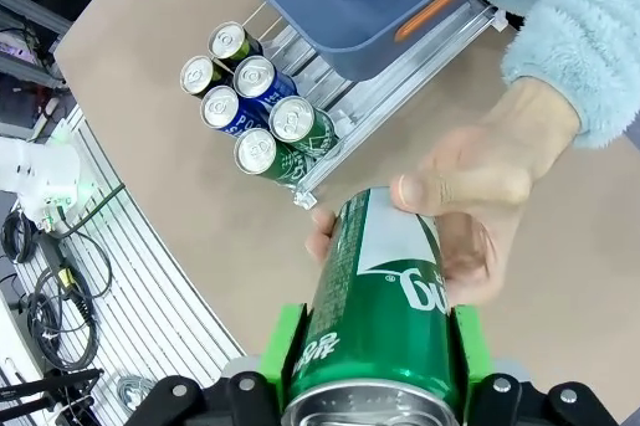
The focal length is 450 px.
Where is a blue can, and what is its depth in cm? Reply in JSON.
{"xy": [259, 81], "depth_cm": 48.6}
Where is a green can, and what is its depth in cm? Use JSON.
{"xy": [302, 126], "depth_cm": 47.3}
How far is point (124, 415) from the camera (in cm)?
80.9
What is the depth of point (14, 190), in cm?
72.1
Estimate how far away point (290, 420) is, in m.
0.103
